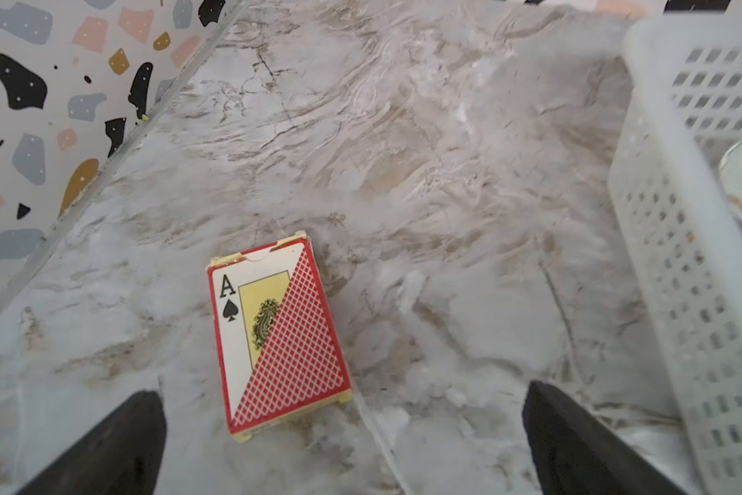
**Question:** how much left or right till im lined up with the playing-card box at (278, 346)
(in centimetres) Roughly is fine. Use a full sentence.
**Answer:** The off-center distance of the playing-card box at (278, 346) from the gripper centerline is 4 cm left.

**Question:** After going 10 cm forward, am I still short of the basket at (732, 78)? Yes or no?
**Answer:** yes

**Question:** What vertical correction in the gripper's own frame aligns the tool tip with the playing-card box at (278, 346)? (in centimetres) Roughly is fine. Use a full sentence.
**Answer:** In the gripper's frame, the vertical correction needed to align with the playing-card box at (278, 346) is 7 cm down.

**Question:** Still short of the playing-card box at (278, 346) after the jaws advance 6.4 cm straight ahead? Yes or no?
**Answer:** yes

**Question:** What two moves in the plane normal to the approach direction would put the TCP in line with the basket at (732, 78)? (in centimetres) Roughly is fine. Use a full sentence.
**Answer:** In its own frame, the gripper should go toward the basket at (732, 78) by 24 cm right and 4 cm up.

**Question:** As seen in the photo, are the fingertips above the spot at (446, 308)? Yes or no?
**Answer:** No.

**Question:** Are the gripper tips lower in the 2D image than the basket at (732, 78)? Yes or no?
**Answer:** Yes.

